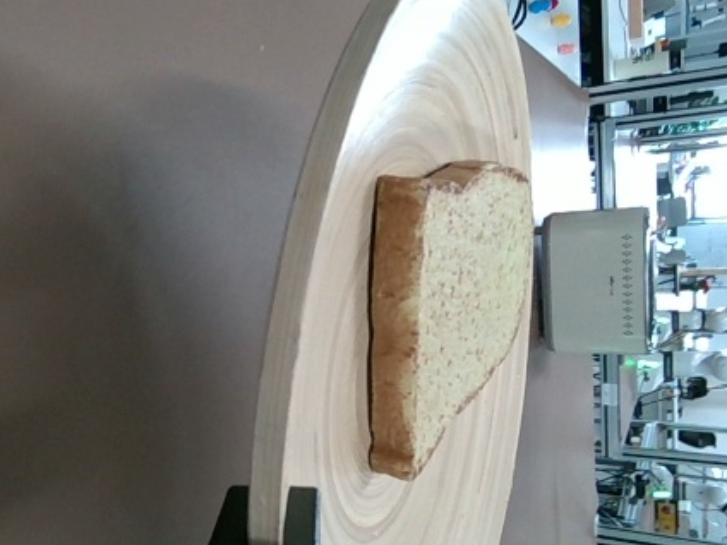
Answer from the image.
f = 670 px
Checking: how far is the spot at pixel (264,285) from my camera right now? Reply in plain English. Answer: 43cm, roughly.
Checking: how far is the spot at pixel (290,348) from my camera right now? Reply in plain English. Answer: 14cm, roughly.
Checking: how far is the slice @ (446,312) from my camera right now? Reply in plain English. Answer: 26cm, roughly.
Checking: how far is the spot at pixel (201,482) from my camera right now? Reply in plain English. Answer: 36cm, roughly.
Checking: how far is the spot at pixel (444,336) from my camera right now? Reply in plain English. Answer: 26cm, roughly.
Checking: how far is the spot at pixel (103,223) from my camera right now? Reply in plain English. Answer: 31cm, roughly.
